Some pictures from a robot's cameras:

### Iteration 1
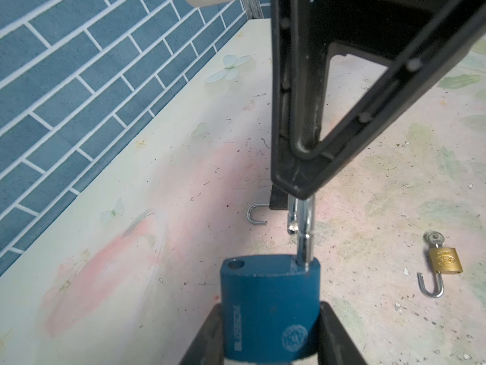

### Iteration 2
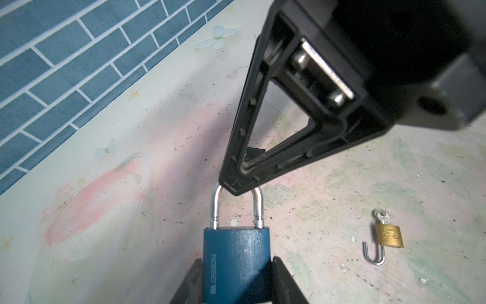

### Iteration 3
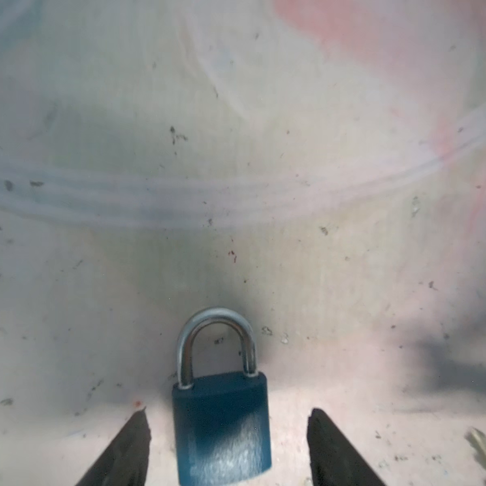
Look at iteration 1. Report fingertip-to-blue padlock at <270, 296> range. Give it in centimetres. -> Roughly 3.0 centimeters
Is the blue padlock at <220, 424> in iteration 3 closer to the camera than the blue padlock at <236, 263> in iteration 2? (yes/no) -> No
